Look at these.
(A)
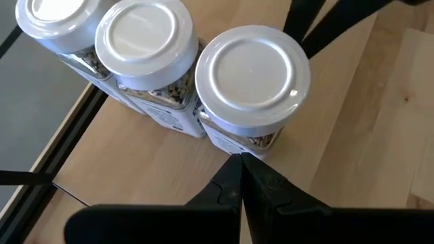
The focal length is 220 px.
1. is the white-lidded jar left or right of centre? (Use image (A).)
Left.
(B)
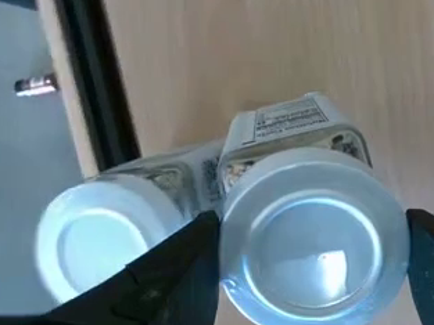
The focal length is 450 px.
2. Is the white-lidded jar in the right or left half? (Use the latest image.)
Right.
